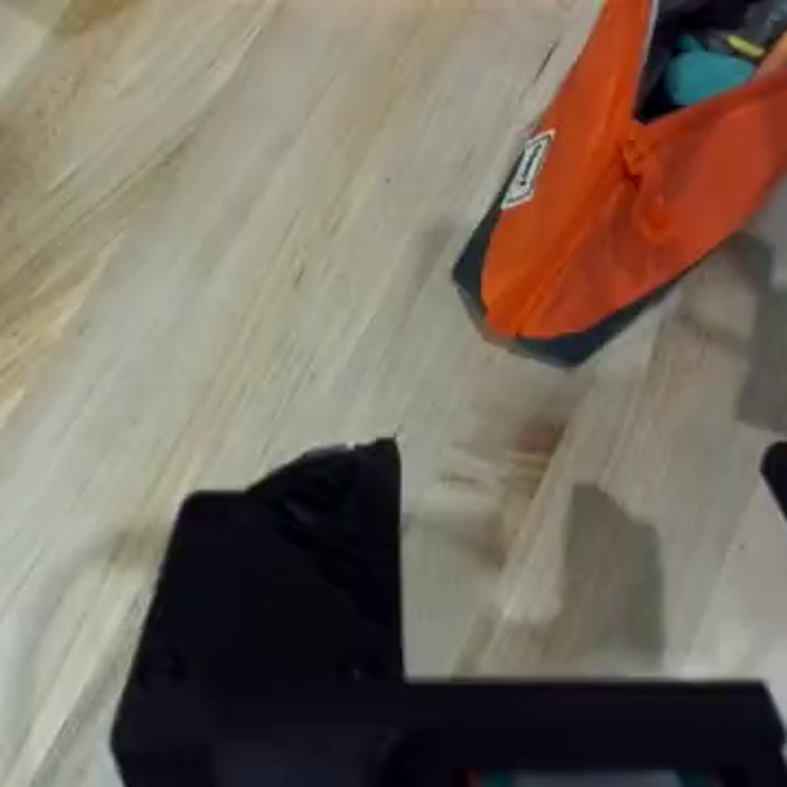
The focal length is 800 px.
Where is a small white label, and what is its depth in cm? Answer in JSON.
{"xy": [534, 151], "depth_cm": 36.1}
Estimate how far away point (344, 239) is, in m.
0.388
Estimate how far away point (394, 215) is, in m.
0.392
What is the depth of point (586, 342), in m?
0.375
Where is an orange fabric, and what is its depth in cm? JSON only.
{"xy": [645, 189], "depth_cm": 30.6}
